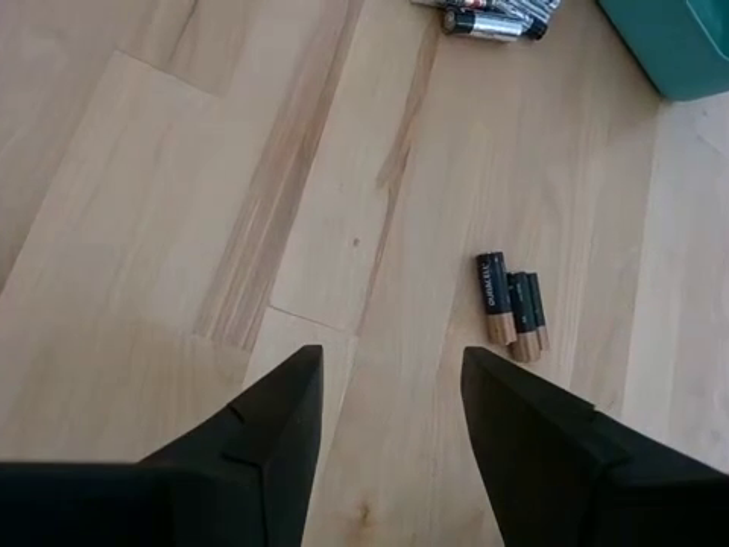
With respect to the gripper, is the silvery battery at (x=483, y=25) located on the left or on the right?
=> My answer: right.
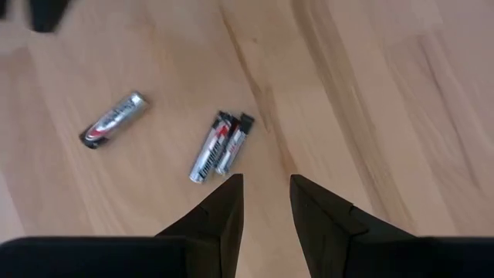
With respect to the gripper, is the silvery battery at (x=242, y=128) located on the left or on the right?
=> My answer: left.
